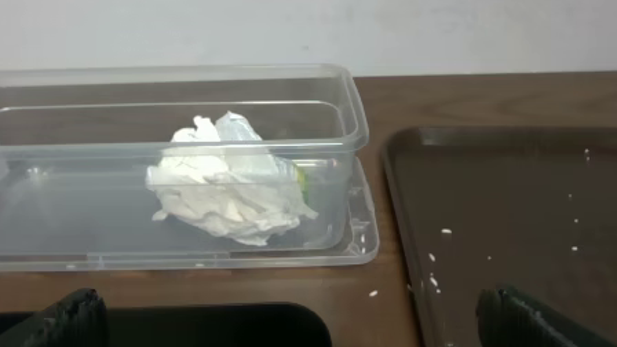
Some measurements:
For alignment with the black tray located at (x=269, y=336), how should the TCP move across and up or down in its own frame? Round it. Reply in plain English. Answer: Shift 1 cm left and 13 cm down.
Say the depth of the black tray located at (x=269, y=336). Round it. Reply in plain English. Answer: The depth is 25 cm.
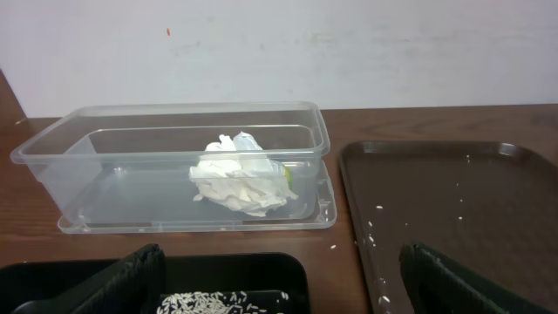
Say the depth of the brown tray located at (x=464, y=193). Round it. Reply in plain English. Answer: The depth is 37 cm.
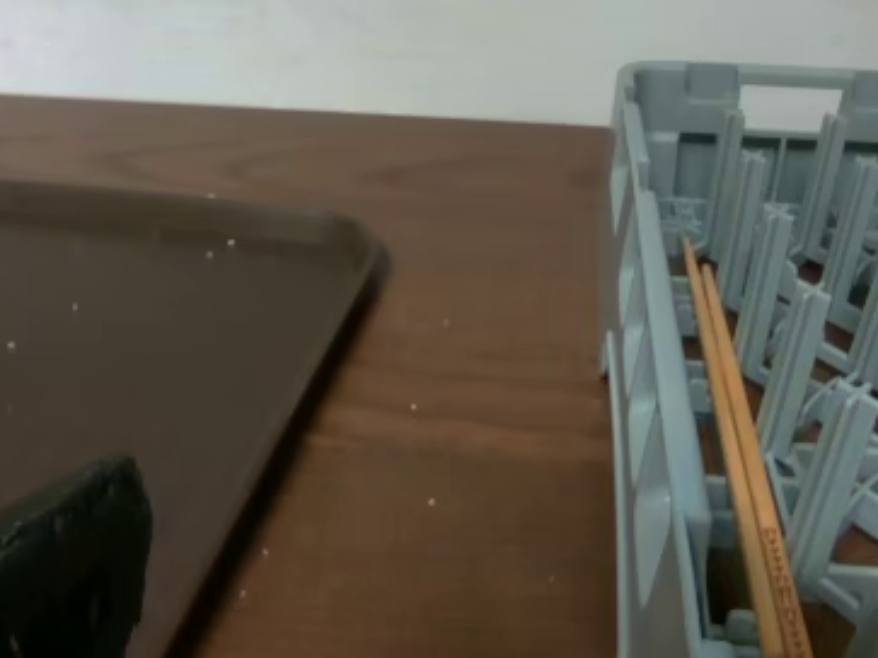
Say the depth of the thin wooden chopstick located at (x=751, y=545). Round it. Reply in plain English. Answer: The depth is 26 cm.
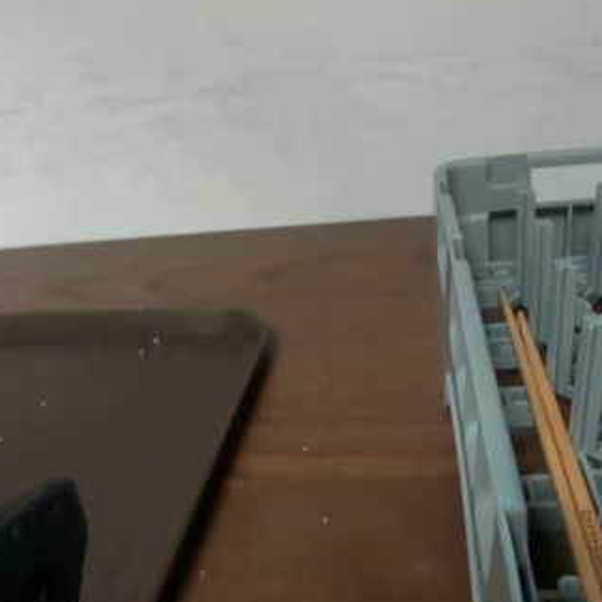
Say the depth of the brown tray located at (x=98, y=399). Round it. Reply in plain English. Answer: The depth is 40 cm.
